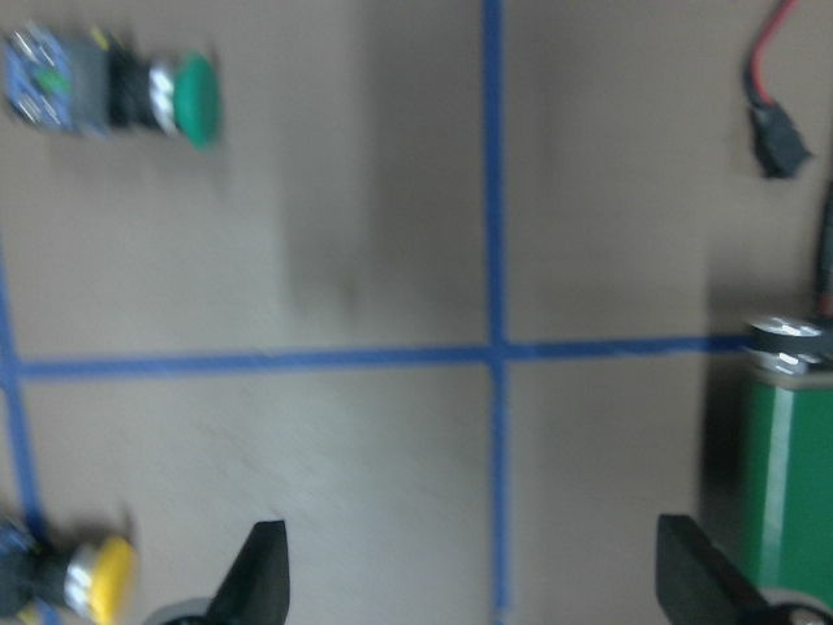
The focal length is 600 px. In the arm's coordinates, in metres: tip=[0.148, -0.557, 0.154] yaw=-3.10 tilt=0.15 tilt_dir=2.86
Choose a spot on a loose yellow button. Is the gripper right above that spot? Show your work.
Loose yellow button: at (78, 578)
Going straight down, the gripper lands at: (403, 377)
Error right in the image ~ -0.158 m
Error up in the image ~ -0.080 m
Image right, in the arm's axes = (cos(yaw), sin(yaw)) = (cos(-3.10), sin(-3.10)) = (-0.999, -0.042)
Image up, in the arm's axes = (-sin(yaw), cos(yaw)) = (0.042, -0.999)
Move = error right * image right + error up * image up = -0.158 * (-0.999, -0.042) + (-0.080) * (0.042, -0.999) = (0.154, 0.087) m
Goal = tip + move = (0.148, -0.557) + (0.154, 0.087) = (0.302, -0.470) m
Length of the move = sqrt(0.154**2 + 0.087**2) = 0.177 m
Lined up (within 0.02 m)? 0.177 >= 0.02, so no
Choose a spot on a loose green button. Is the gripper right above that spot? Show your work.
Loose green button: at (124, 98)
Going straight down, the gripper lands at: (403, 377)
Error right in the image ~ -0.115 m
Error up in the image ~ 0.135 m
Image right, in the arm's axes = (cos(yaw), sin(yaw)) = (cos(-3.10), sin(-3.10)) = (-0.999, -0.042)
Image up, in the arm's axes = (-sin(yaw), cos(yaw)) = (0.042, -0.999)
Move = error right * image right + error up * image up = -0.115 * (-0.999, -0.042) + 0.135 * (0.042, -0.999) = (0.121, -0.130) m
Goal = tip + move = (0.148, -0.557) + (0.121, -0.130) = (0.269, -0.687) m
Length of the move = sqrt(0.121**2 + (-0.130)**2) = 0.178 m
Lined up (within 0.02 m)? 0.178 >= 0.02, so no
